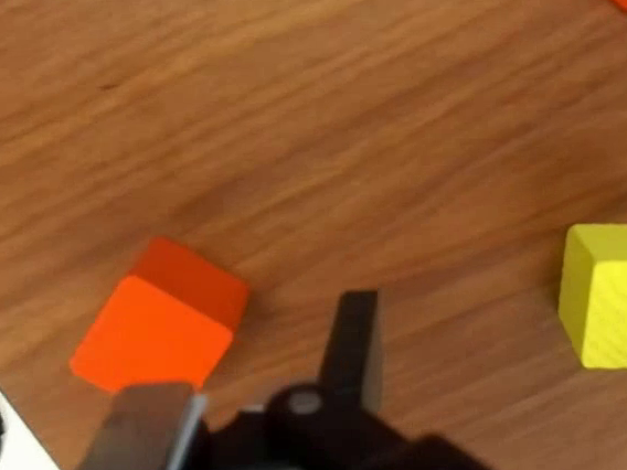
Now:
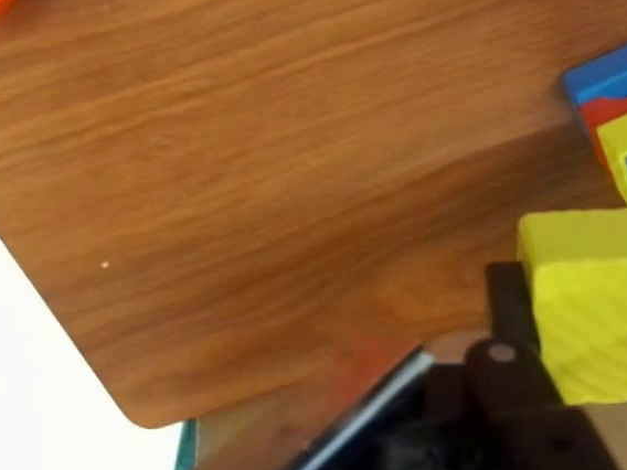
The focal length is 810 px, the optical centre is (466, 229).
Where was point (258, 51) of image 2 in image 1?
[530, 364]
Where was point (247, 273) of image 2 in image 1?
out of view
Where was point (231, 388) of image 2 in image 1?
out of view
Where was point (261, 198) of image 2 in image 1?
out of view
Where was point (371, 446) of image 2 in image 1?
on the gripper
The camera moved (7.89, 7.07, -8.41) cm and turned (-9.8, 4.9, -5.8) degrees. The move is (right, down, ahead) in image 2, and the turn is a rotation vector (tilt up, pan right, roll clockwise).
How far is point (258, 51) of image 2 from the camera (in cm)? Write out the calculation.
Same point in image 1: (530, 364)
Lens distortion: small
Corrected for the turn = (530, 364) rotated by (9.8, -4.9, 5.8) degrees = (453, 226)
Shift in x = 453 - 258 = 195 px
Pixels from centre = 453 - 466 = -13 px
Depth = (focal length × move right - pixels from centre × move ahead) / shift = (810 × 7.89 - (-13) × (-8.41)) / 195 = (6390.9 - 109.33) / 195 = 6281.57 / 195 = 32.2 cm
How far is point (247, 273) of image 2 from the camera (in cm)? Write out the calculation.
Same point in image 1: out of view, so can't triangulate
Depth by eye ≈ 37.1 cm
